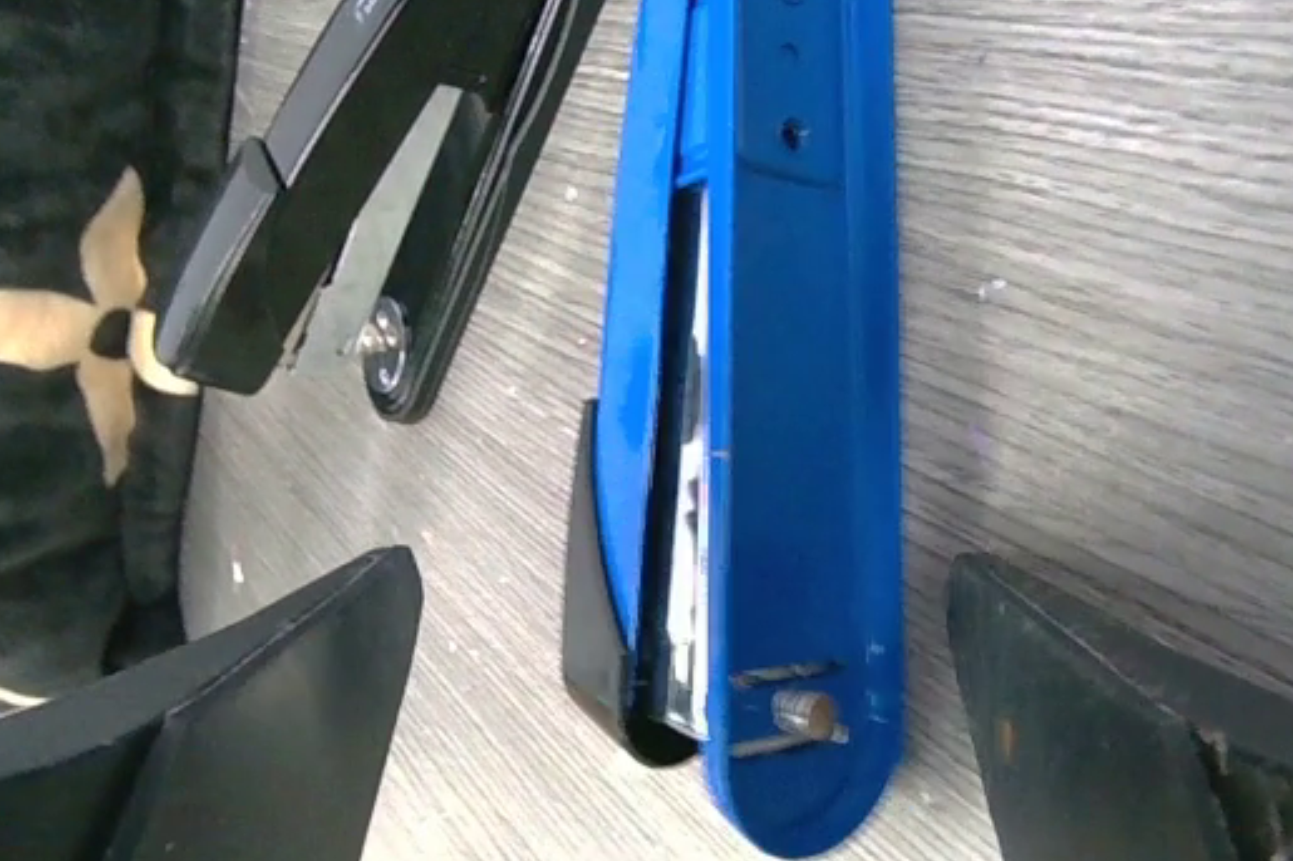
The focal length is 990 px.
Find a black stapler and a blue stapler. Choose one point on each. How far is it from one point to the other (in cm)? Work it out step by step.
Black stapler: pixel (352, 229), depth ≈ 24.7 cm
Blue stapler: pixel (734, 581), depth ≈ 13.9 cm
Gap in the image plane ≈ 11.8 cm
Depth gap = 24.7 − 13.9 = 10.8 cm
Total distance = √(gap in the image plane² + depth gap²) = √(11.8² + 10.8²) = 16.0 cm
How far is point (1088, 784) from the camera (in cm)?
9.8
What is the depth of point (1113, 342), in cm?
13.5
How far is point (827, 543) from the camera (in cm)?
14.7
